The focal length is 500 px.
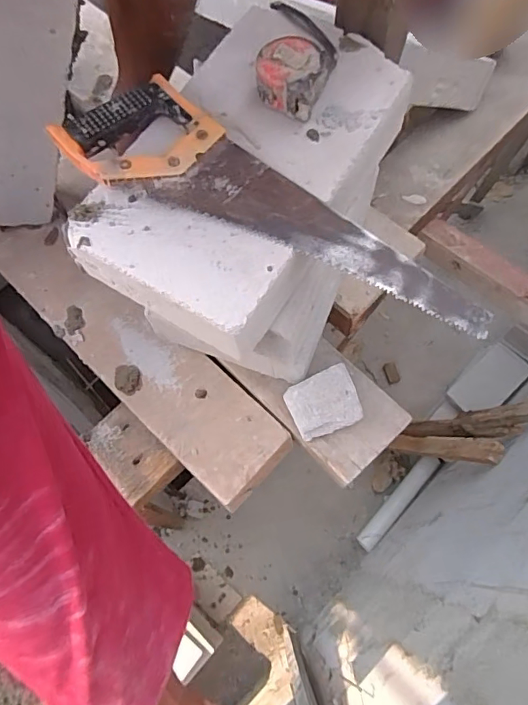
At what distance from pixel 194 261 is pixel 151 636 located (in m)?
0.281

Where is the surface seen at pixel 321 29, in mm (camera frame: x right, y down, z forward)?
(60, -334, 520)

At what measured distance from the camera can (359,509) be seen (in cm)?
243.0

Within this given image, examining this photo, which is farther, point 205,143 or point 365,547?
point 365,547

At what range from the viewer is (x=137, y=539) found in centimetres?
29.7

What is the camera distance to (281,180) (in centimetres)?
45.5

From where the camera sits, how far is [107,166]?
1.477 feet

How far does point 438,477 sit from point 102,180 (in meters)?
2.083

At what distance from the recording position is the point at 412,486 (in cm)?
228.0

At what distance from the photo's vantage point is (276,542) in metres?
2.403

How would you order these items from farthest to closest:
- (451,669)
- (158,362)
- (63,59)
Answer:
(451,669) → (158,362) → (63,59)

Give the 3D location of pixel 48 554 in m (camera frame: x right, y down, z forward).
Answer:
(-0.099, 0.093, 0.231)

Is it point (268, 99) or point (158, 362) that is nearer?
point (268, 99)

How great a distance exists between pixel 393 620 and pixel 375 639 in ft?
0.335

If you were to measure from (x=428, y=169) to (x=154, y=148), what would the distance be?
499 millimetres

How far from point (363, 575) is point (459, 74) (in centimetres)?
193.0

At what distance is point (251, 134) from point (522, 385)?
2112mm

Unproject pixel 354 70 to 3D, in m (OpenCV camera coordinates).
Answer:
(0.090, -0.282, 0.502)

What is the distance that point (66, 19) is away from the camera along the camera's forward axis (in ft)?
1.269

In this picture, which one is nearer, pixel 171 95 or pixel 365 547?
pixel 171 95

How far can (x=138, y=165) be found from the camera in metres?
0.454

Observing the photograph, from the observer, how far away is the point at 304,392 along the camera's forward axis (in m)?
0.572

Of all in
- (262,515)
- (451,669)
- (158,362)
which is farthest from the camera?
(262,515)
